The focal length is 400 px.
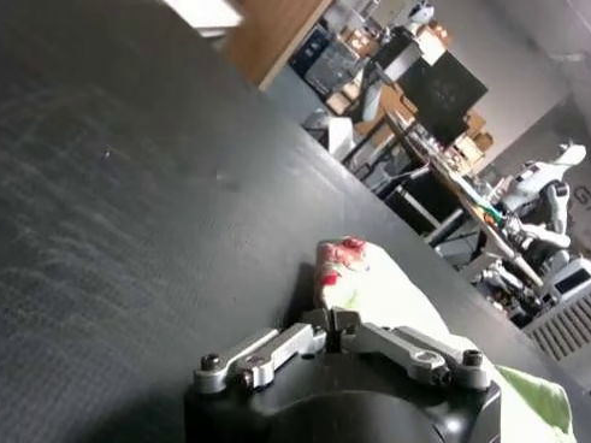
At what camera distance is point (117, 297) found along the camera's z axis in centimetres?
16.4

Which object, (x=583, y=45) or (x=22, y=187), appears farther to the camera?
(x=583, y=45)

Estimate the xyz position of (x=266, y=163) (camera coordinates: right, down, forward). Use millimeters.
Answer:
(-27, -56, 381)

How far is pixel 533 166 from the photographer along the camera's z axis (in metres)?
2.697

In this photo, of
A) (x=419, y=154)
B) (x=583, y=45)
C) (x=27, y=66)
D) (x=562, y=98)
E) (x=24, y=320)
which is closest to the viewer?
(x=24, y=320)

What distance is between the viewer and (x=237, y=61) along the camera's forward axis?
1.073 m

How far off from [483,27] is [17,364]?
8.193m

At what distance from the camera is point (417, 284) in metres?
0.450

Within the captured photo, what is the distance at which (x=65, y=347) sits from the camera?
137 millimetres

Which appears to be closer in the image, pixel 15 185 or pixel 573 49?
pixel 15 185

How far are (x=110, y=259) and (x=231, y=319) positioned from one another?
0.065 m

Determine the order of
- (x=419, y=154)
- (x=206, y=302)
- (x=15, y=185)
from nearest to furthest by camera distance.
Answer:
(x=15, y=185) → (x=206, y=302) → (x=419, y=154)

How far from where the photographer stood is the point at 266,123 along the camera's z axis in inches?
18.33

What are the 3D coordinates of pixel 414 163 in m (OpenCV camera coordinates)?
(0.692, -0.337, 2.264)

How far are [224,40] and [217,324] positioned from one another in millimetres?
1074

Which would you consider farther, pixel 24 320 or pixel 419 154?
pixel 419 154

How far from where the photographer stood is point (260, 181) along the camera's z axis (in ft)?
1.128

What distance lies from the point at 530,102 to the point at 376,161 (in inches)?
238.21

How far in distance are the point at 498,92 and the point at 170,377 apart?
809.1 cm

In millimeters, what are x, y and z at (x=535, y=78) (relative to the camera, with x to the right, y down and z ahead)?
(4208, -2500, 6712)

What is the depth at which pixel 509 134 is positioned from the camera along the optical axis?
704.5cm

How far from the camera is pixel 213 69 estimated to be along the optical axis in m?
0.463
